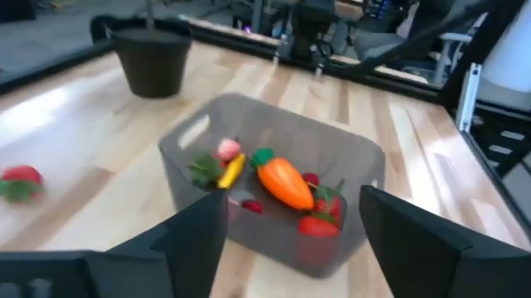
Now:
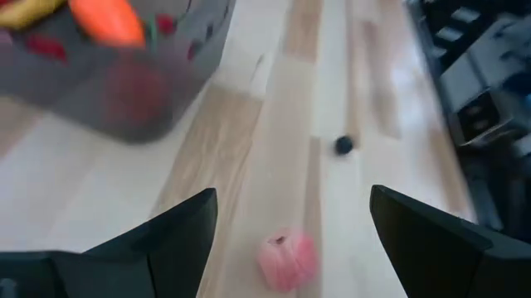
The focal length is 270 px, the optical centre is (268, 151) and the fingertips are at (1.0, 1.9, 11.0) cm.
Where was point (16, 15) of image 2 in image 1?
[227, 182]
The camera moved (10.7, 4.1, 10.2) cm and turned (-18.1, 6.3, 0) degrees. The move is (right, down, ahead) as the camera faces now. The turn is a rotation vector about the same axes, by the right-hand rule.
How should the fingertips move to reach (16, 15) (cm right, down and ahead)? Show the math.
Same point in image 1: (227, 182)
Lens distortion: small
Corrected for the turn = (227, 182) rotated by (18.1, -6.3, 0) degrees = (195, 95)
Parallax in x = 195 - 16 = 179 px
Pixels from centre = 195 - 268 = -73 px
Depth = (focal length * move right - pixels from centre * move ahead) / parallax = (270 * 10.7 - (-73) * 10.2) / 179 = (2889 - (-744.6)) / 179 = 3633.6 / 179 = 20.3 cm
Right of the camera ~ -19.1 cm
Down from the camera ~ -10.4 cm
Offset = (right, down, depth) - fingertips = (-19.1, -10.4, 20.3) - (1.0, 1.9, 11.0) = (-20.1, -12.3, 9.3) cm
Between the fingers? no
